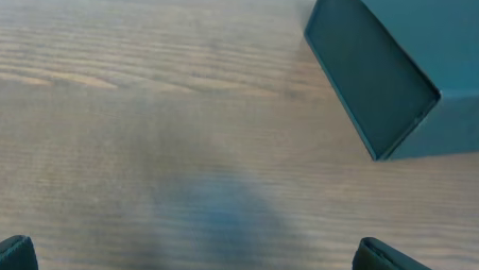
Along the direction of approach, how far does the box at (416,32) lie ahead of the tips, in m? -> 0.207 meters
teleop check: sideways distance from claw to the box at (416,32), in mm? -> right by 178 millimeters
